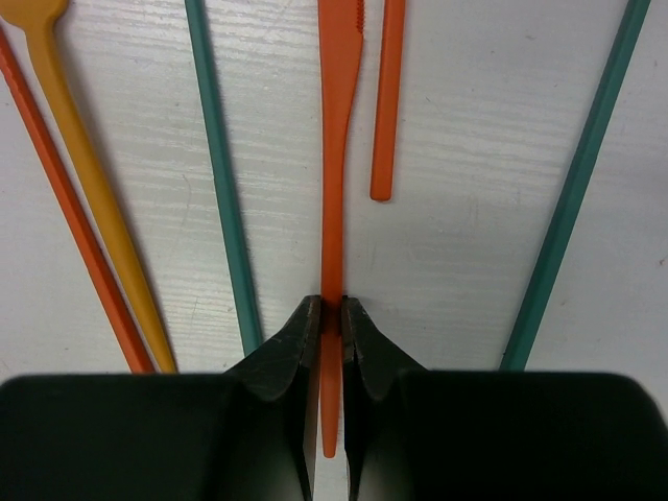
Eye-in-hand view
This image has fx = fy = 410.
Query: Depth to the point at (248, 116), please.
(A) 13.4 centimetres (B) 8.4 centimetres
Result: (A)
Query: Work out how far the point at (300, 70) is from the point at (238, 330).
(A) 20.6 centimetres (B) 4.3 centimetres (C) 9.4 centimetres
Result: (C)
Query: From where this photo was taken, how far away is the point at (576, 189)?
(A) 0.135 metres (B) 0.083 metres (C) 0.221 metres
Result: (A)
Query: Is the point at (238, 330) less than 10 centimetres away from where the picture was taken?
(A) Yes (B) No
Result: (B)
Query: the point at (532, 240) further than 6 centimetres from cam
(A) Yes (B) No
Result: (A)
